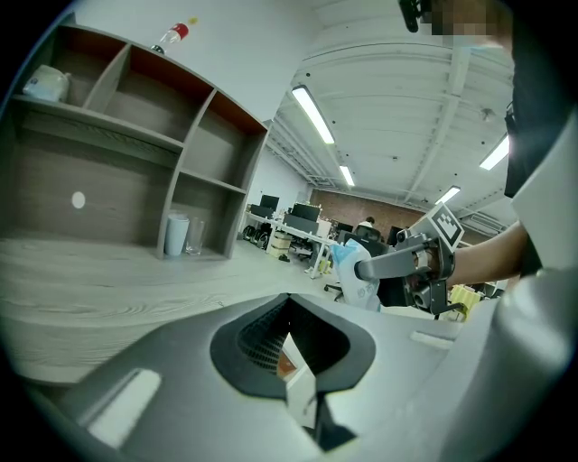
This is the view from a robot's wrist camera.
Please compute the straight-line distance between the packet at x=348, y=272 and the surface at x=358, y=119. Say it as you would aloud. Two hundred seventy-five centimetres.
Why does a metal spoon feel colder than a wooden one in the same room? Metal conducts heat away from your hand faster than wood does.
The surface at x=320, y=293 is how far from the surface at x=173, y=263? Say it as you would aloud. One hundred ninety-seven centimetres.
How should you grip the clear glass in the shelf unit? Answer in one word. Gently
Between the packet at x=348, y=272 and the surface at x=279, y=153, which is at greater depth? The surface at x=279, y=153.
the surface at x=248, y=236 or the surface at x=173, y=263 nearer to camera The surface at x=173, y=263.
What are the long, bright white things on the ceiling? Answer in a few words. Ceiling strip lights
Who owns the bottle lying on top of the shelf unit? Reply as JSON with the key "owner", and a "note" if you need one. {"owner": null, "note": "The photo can't show who owns the bottle."}
